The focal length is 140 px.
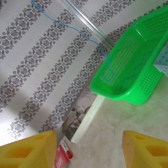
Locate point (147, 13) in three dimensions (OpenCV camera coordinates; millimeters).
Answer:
(252, -282, 537)

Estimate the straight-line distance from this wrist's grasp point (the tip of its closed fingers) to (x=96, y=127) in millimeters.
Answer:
450

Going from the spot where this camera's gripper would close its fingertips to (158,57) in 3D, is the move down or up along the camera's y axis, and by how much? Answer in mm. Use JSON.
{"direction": "up", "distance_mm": 105}

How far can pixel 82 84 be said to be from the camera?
0.796 metres

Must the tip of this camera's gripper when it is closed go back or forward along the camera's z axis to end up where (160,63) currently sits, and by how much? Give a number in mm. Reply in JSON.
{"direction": "forward", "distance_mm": 264}

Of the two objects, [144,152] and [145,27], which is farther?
[145,27]

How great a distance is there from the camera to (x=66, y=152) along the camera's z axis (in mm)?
560

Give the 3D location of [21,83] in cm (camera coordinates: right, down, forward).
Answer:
(-29.9, -0.2, 67.3)

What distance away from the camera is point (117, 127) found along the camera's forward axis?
17.15 inches

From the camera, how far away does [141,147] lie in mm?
66

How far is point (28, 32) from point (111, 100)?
51.3 centimetres

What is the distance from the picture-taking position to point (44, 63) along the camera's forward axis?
712 millimetres

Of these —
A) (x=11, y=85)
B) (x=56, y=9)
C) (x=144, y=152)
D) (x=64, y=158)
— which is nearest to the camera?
(x=144, y=152)

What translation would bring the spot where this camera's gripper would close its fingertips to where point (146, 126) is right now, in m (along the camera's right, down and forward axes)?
(0.162, 0.075, 0.263)

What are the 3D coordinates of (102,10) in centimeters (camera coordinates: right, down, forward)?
(8.9, -35.5, 66.4)

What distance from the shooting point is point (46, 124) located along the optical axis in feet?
2.374

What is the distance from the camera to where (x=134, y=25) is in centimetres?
58.6

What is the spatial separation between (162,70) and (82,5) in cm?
56.3

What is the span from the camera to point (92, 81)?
0.566m

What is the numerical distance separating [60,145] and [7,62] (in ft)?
1.491

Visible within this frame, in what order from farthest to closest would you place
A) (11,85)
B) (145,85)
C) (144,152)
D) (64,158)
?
(11,85)
(64,158)
(145,85)
(144,152)

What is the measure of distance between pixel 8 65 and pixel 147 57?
0.609 m

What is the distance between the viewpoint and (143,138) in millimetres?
76

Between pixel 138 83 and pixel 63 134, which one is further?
pixel 63 134

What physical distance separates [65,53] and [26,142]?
0.710m

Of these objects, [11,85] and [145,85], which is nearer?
[145,85]

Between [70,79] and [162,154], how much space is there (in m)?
0.713
